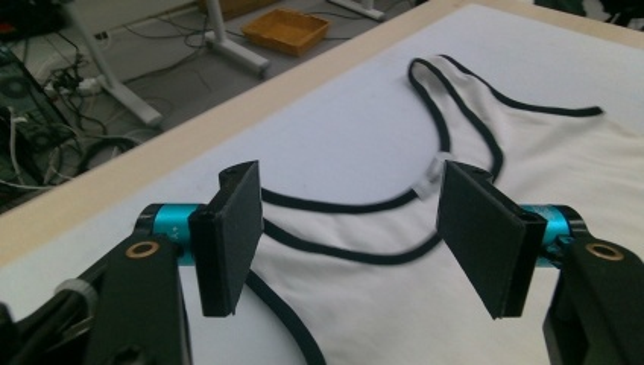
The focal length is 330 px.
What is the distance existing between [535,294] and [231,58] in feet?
5.86

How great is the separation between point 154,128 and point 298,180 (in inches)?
51.30

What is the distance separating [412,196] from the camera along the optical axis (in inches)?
9.93

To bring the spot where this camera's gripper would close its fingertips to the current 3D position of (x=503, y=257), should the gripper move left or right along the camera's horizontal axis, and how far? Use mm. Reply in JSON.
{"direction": "right", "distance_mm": 32}

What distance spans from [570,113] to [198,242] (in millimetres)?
370

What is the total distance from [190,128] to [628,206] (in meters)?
0.38

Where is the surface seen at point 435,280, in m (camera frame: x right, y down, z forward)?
(0.071, 0.062, 0.208)

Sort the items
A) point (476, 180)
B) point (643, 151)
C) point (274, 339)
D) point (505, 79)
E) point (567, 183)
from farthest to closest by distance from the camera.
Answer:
1. point (505, 79)
2. point (643, 151)
3. point (567, 183)
4. point (274, 339)
5. point (476, 180)

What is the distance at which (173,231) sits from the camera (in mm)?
79

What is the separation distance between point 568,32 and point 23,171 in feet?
5.01

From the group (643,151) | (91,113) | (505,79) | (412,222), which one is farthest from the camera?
(91,113)

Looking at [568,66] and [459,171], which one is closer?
[459,171]

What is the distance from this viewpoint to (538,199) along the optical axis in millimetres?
249

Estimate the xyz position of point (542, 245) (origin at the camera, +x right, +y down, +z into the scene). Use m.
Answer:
(0.049, 0.014, 0.073)

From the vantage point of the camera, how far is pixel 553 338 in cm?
6.9

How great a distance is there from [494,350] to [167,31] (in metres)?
2.31

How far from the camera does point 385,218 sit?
0.788 feet

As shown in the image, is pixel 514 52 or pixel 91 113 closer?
pixel 514 52

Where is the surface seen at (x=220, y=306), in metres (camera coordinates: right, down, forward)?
(-0.024, 0.029, 0.078)

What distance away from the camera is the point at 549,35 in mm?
432

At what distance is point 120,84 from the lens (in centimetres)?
150.0

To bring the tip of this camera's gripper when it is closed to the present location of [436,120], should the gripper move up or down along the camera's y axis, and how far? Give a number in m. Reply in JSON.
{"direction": "up", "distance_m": 0.060}

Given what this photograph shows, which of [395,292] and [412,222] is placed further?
[412,222]

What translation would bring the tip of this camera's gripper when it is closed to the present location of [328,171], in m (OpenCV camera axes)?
(-0.004, -0.011, 0.160)

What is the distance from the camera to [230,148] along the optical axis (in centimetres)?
29.2

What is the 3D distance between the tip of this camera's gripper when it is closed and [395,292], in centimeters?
11.8

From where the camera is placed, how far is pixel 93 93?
1.55 metres
